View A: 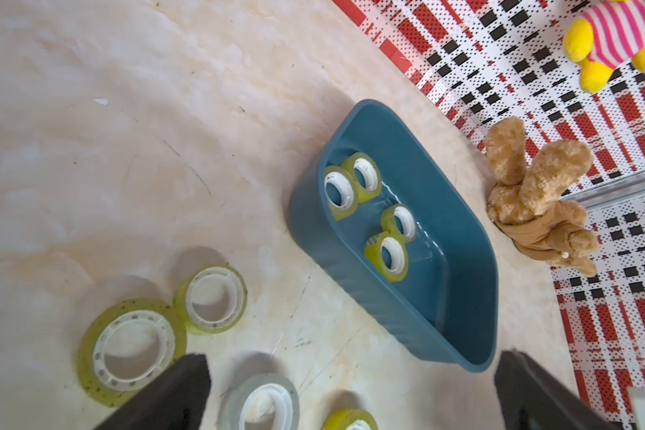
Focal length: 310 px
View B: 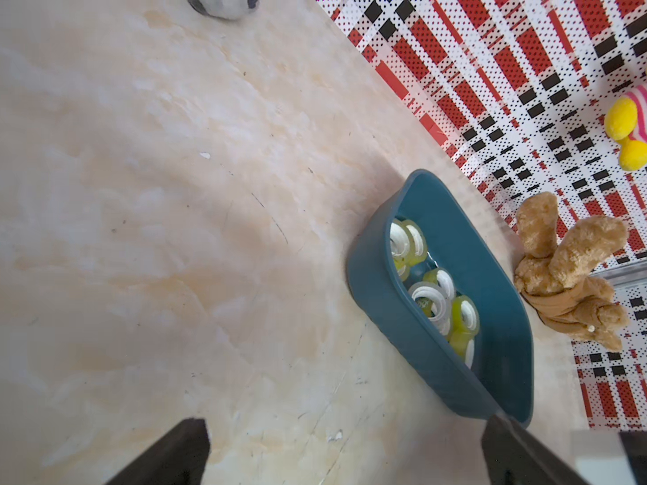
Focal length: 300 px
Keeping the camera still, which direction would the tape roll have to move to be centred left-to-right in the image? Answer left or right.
Left

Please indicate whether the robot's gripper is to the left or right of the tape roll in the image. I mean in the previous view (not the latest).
Right

